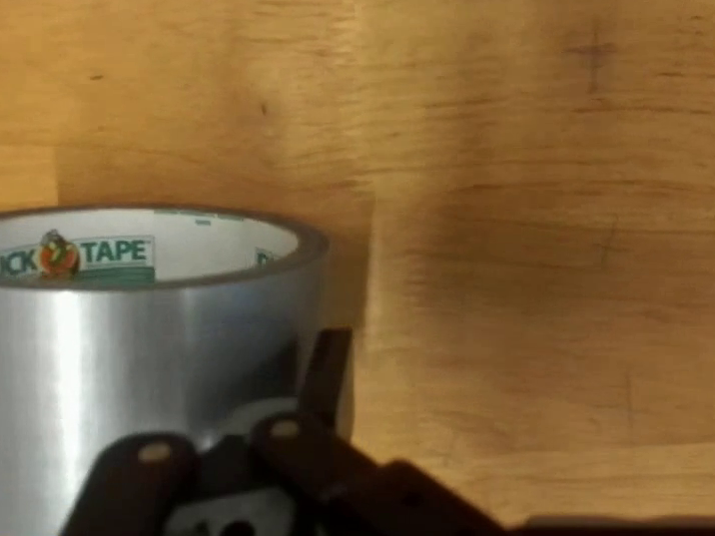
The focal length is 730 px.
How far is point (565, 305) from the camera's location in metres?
0.211

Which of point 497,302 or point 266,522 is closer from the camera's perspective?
point 266,522

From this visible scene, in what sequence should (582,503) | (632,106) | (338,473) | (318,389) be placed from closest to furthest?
(338,473)
(318,389)
(632,106)
(582,503)

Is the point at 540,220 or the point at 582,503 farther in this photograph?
the point at 582,503

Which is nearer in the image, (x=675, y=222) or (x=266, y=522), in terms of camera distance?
(x=266, y=522)

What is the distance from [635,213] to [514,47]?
58 millimetres

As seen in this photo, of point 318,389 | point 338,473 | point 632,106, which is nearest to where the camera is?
point 338,473

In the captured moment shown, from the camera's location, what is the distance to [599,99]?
0.639 ft

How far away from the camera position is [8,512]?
14.2cm

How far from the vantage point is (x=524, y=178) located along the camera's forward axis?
20.3 centimetres

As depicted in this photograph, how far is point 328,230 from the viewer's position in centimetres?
21.4

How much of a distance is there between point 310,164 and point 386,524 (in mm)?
137

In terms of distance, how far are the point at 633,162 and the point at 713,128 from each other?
0.023 m

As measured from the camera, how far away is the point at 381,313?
0.219 meters

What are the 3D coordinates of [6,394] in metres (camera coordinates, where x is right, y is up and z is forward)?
(-0.063, -0.023, 0.138)

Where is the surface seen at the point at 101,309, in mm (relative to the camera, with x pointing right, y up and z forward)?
(-45, -7, 135)

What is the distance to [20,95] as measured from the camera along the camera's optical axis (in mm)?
214

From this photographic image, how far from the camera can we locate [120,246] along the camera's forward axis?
0.195 meters

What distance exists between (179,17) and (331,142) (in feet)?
0.173

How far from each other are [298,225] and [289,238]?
1.5 centimetres

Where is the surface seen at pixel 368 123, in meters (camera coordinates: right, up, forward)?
(0.003, 0.041, 0.204)

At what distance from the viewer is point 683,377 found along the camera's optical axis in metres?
0.213

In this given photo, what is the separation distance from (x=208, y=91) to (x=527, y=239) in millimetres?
99
